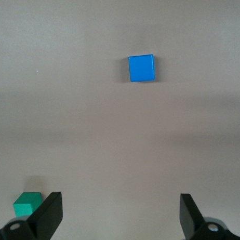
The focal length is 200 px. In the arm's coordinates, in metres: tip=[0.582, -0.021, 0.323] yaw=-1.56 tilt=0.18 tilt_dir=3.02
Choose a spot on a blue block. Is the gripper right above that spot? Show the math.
Blue block: at (140, 68)
Spot straight below the gripper: (133, 111)
Offset right in the image ≈ 0.017 m
Offset up in the image ≈ 0.099 m
Image right, in the arm's axes = (cos(yaw), sin(yaw)) = (cos(-1.56), sin(-1.56)) = (0.011, -1.000)
Image up, in the arm's axes = (-sin(yaw), cos(yaw)) = (1.000, 0.011)
Move = offset right × image right + offset up × image up = 0.017 × (0.011, -1.000) + 0.099 × (1.000, 0.011) = (0.099, -0.016) m
Target = tip + move = (0.582, -0.021) + (0.099, -0.016) = (0.681, -0.037) m
Distance to move = √(0.099² + (-0.016)²) = 0.100 m
Lined up (within 0.02 m)? 0.100 ≥ 0.02, so no
